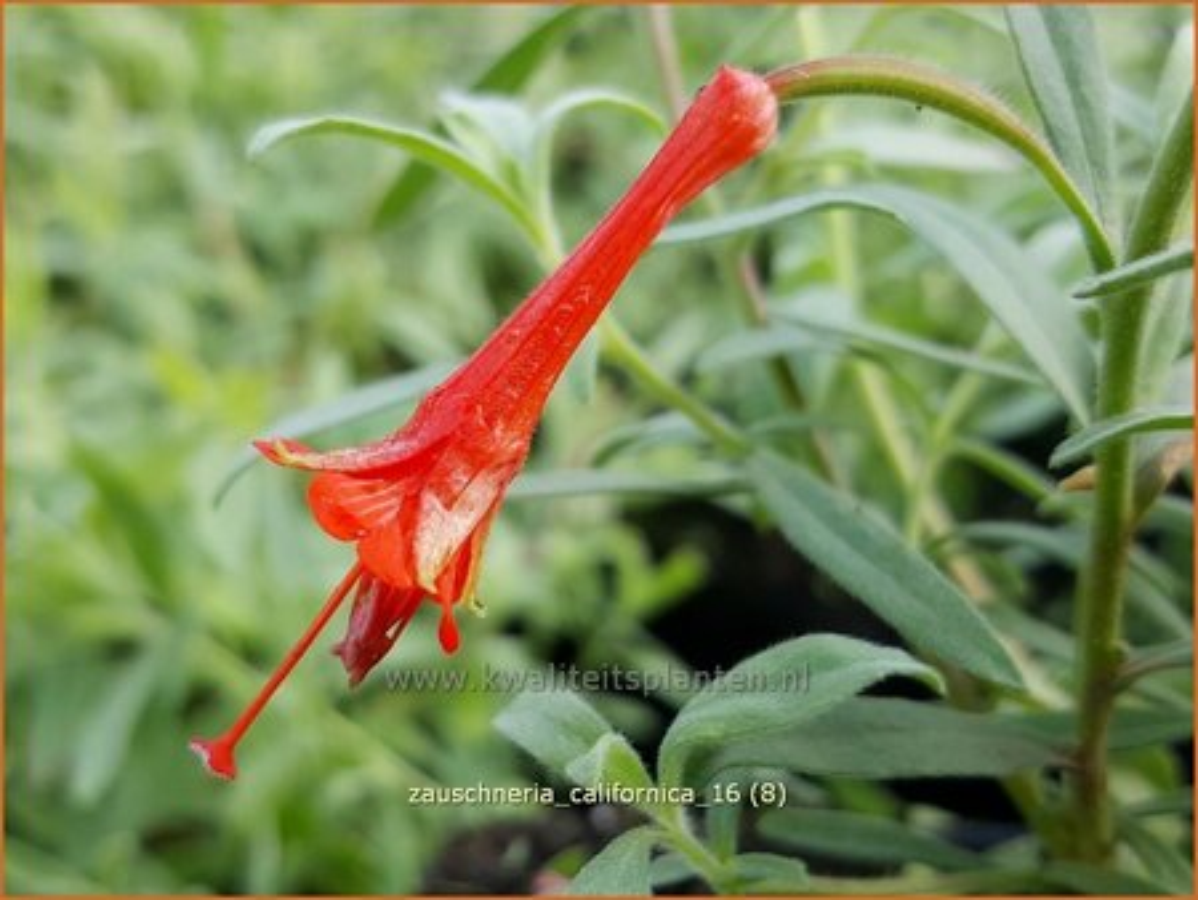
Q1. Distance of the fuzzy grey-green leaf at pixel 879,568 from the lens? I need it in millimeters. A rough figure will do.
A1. 161

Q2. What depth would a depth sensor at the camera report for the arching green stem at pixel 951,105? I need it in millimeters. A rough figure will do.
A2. 145

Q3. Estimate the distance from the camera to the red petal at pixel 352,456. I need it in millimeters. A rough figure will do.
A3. 144

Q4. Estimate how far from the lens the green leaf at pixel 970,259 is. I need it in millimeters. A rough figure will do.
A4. 166

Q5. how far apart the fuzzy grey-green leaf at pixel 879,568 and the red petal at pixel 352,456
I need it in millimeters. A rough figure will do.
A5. 35

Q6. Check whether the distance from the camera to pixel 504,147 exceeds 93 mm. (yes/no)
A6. yes

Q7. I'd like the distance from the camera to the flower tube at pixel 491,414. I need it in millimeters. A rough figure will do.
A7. 145

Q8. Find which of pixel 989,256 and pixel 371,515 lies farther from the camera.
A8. pixel 989,256

